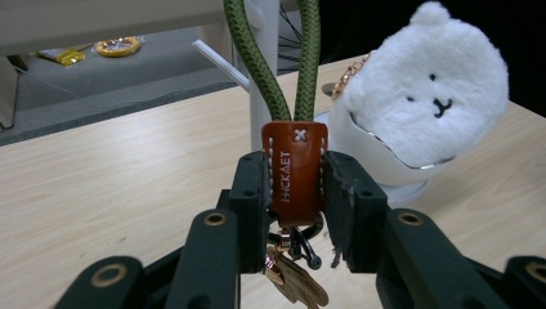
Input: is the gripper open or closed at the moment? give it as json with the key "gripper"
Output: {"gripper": "closed"}
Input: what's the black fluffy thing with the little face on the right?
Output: the fluffy thing with the little face is actually white, not black, and it looks like a plush toy or pouch.
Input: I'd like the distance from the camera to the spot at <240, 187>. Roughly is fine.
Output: That's 8 centimetres.
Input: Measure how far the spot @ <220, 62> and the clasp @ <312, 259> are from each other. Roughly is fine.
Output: It's about 16 centimetres.
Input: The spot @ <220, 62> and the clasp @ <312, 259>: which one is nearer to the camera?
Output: The clasp, I think.
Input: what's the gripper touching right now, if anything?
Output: a brown leather tag on a green cord
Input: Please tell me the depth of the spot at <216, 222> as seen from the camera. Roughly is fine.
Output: Close to 7 centimetres.
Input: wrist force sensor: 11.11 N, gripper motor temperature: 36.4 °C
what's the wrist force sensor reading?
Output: the wrist force sensor reads 11.11 N.
